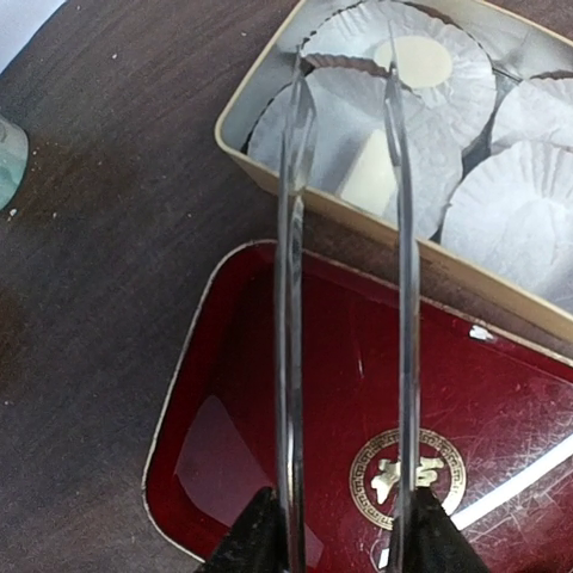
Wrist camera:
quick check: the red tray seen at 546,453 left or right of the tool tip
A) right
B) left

A) right

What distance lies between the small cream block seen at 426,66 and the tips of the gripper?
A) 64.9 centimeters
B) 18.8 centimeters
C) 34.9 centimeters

B) 18.8 centimeters

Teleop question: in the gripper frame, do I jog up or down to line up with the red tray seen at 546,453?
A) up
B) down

B) down

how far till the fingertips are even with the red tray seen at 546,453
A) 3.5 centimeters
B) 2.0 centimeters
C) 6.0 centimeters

C) 6.0 centimeters

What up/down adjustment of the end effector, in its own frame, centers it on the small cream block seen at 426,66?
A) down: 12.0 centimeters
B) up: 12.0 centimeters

B) up: 12.0 centimeters

